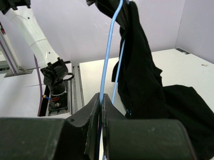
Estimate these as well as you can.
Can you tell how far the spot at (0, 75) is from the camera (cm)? 73.7 cm.
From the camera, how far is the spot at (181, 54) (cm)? 81.6 cm.
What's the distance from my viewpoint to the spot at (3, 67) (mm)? 811 mm.
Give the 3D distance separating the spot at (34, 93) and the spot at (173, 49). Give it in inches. 35.2 in.
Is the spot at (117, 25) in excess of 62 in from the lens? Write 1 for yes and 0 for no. 0
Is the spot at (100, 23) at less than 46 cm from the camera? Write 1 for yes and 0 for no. 0
